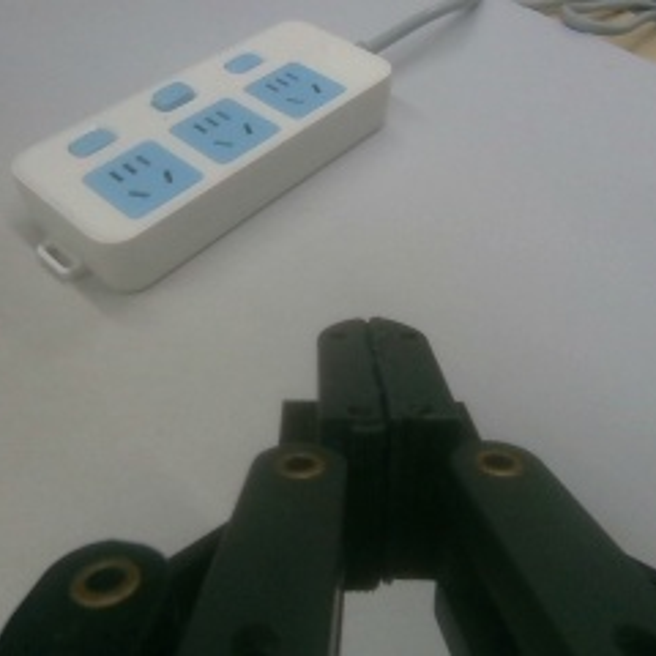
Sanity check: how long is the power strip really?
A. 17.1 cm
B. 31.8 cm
A. 17.1 cm
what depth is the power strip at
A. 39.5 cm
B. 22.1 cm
B. 22.1 cm
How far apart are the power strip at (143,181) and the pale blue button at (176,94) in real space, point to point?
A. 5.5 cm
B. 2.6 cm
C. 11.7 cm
A. 5.5 cm
